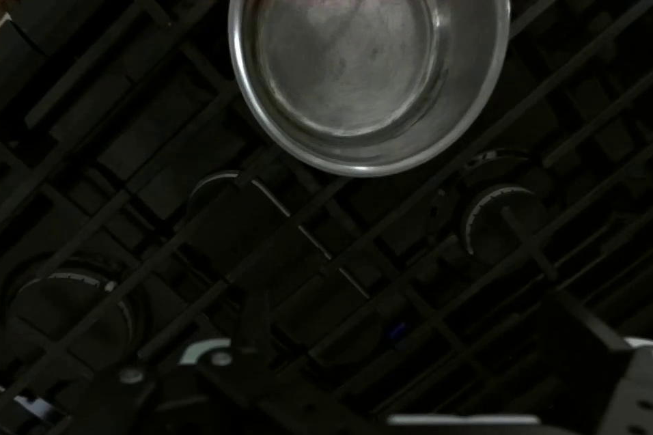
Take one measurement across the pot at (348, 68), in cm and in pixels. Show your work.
Actual size ≈ 14.7 cm
Edges: (240, 88), (493, 88)
Size in pixels = 493 - 240 = 253 px
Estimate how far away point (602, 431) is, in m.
0.08
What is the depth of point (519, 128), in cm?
43.3
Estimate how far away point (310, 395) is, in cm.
9.4
